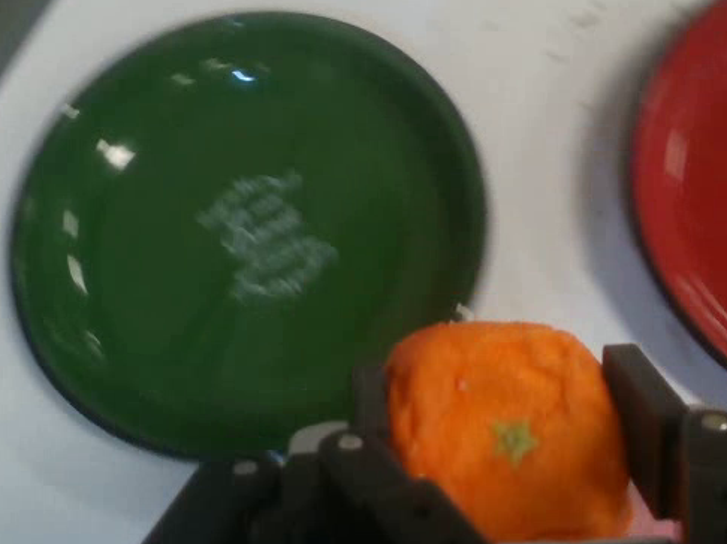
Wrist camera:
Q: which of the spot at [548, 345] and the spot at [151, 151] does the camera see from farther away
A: It would be the spot at [151, 151].
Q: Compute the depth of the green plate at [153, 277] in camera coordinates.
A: 0.434m, roughly.
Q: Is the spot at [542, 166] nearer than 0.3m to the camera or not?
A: no
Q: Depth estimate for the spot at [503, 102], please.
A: Depth: 0.460m.
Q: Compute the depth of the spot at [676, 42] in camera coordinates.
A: Maybe 0.443m.
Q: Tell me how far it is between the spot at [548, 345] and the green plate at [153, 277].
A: Around 0.294m.
